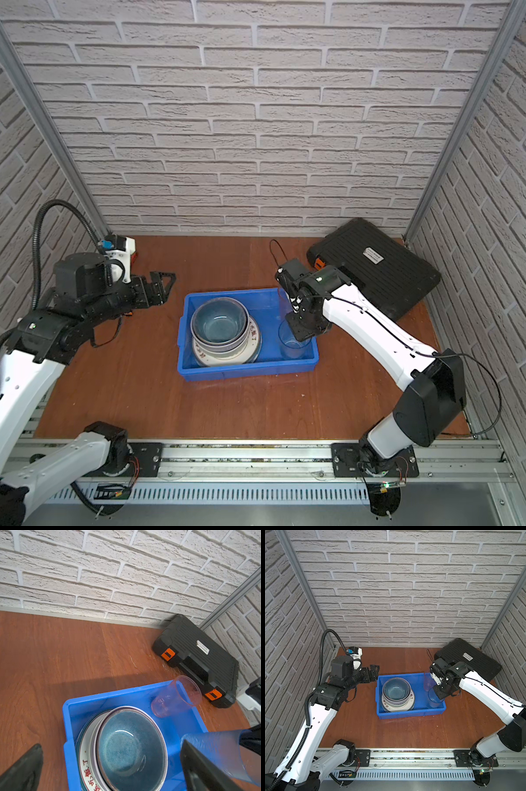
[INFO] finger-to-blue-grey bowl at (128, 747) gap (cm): 26.5
